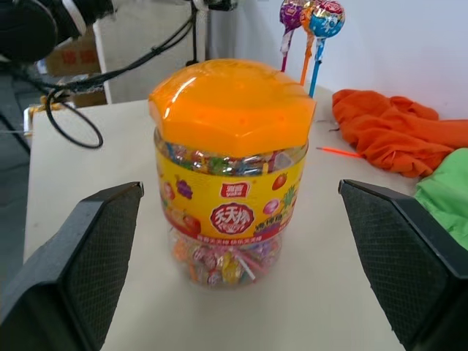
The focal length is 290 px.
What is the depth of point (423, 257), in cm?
6.3
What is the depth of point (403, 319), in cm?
6.8
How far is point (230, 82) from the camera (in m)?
0.22
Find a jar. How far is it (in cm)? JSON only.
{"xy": [232, 120], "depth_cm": 20.0}
